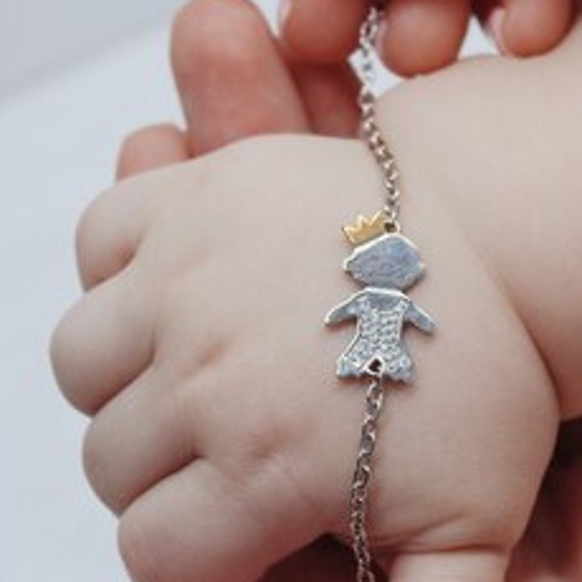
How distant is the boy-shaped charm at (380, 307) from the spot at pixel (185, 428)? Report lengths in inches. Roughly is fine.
around 1 inch

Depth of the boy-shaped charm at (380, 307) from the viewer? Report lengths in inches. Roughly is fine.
around 13 inches

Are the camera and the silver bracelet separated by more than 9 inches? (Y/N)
Y

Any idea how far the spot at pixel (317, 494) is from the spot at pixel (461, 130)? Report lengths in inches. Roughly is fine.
around 2 inches

